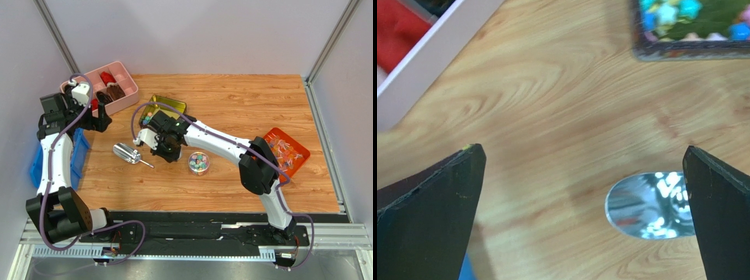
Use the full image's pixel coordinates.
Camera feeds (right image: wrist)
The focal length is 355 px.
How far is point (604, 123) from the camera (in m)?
0.358
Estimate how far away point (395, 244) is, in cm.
8.0
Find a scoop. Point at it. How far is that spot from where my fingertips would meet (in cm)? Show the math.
Where the fingertips would meet: at (584, 157), depth ≈ 14.9 cm
Scoop: at (646, 205), depth ≈ 33.3 cm
Ahead = object depth − fingertip depth = 33.3 − 14.9 = 18.4 cm
Right of the fingertips ≈ 5.8 cm
Down from the fingertips ≈ 6.8 cm
Straight-line distance = √(ahead² + right² + down²) = √(18.4² + 5.8² + 6.8²) = 20.5 cm
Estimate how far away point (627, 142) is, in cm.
35.7
